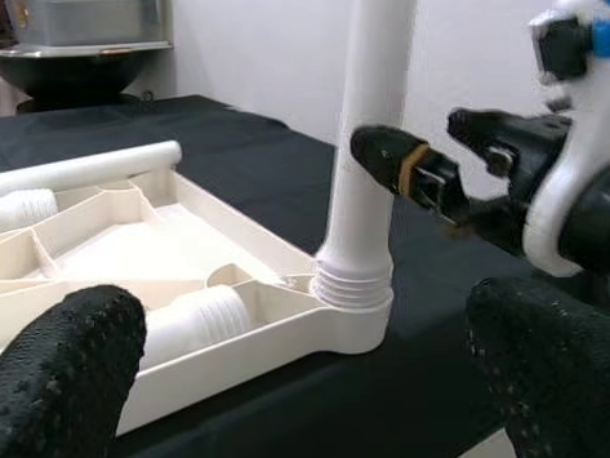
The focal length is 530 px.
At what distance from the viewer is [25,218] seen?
0.42 meters

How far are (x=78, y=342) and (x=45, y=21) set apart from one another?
1.07 meters

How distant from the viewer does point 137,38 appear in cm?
107.9

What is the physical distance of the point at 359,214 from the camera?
1.013 ft

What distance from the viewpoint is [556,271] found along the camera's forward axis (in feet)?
0.79

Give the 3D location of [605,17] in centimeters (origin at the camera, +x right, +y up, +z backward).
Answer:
(11.0, 7.7, -20.7)

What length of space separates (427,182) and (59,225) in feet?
1.03

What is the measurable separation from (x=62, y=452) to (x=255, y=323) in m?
0.27

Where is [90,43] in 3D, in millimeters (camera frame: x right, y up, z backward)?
(-416, 361, -1028)

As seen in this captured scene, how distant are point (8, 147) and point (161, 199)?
1.123 feet

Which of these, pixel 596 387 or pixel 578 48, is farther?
pixel 578 48

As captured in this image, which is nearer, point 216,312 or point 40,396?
point 40,396

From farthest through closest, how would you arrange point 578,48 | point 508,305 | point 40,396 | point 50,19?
point 50,19
point 578,48
point 508,305
point 40,396

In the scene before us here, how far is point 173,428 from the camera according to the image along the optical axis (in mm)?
263

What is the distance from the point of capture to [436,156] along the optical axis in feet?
0.85

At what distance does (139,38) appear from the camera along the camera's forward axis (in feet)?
3.55

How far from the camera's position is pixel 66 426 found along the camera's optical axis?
0.07m

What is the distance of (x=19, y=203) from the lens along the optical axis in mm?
421

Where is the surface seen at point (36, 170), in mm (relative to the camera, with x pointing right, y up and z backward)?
(-245, 53, -474)

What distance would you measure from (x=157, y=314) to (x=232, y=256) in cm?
13.8

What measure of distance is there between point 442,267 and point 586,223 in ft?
0.76

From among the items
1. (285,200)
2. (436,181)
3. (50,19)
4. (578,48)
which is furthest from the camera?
(50,19)

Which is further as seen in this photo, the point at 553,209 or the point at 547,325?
the point at 553,209
